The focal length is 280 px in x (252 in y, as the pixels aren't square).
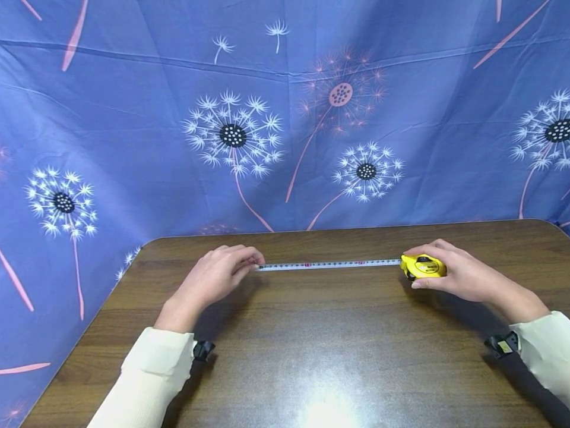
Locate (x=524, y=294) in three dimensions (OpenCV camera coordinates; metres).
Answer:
(0.325, 0.121, 0.341)

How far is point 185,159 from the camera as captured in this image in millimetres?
568

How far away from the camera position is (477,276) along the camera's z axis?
37.2 cm

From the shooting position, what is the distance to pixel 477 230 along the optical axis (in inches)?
24.55

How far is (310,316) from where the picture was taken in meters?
0.502

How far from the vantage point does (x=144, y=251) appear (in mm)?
722

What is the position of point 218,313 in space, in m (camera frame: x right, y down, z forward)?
(-0.123, 0.207, 0.533)

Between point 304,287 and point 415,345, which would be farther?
point 304,287

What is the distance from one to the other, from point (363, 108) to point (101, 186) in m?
0.539

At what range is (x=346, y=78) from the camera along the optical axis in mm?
430

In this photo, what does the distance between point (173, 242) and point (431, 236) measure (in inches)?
25.44

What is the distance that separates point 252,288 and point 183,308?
7.39 inches

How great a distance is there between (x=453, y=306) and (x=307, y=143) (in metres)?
0.428

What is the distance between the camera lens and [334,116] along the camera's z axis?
18.93 inches

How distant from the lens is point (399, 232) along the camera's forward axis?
0.659 m

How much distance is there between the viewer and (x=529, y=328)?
0.306m

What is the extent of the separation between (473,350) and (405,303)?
0.127 metres

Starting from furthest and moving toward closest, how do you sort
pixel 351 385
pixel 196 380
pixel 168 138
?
pixel 168 138, pixel 196 380, pixel 351 385

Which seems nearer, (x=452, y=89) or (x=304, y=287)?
(x=452, y=89)

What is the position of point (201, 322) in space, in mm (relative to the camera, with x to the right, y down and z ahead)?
(-152, 220, 524)

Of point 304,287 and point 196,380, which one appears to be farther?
point 304,287

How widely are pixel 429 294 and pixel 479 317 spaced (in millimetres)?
86

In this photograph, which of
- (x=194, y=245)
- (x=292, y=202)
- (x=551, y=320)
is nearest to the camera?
(x=551, y=320)
